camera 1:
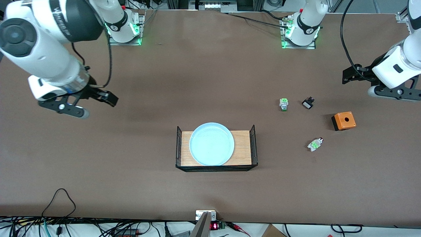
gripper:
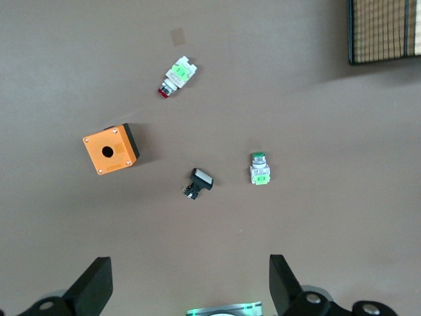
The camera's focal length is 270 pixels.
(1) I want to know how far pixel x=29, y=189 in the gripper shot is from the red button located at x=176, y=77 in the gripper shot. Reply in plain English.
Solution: Best guess: 41.5 cm.
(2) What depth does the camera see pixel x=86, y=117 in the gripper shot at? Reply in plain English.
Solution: Somewhere near 54.6 cm.
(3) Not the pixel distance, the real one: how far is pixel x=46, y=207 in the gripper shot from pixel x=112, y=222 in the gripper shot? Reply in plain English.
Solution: That's roughly 15.3 cm.
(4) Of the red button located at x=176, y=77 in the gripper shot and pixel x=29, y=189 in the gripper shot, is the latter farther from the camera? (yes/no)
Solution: Yes.
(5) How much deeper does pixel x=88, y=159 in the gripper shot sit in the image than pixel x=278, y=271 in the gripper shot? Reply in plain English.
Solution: Looks like 44.2 cm.
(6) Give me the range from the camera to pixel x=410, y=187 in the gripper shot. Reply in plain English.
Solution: Maybe 59.7 cm.
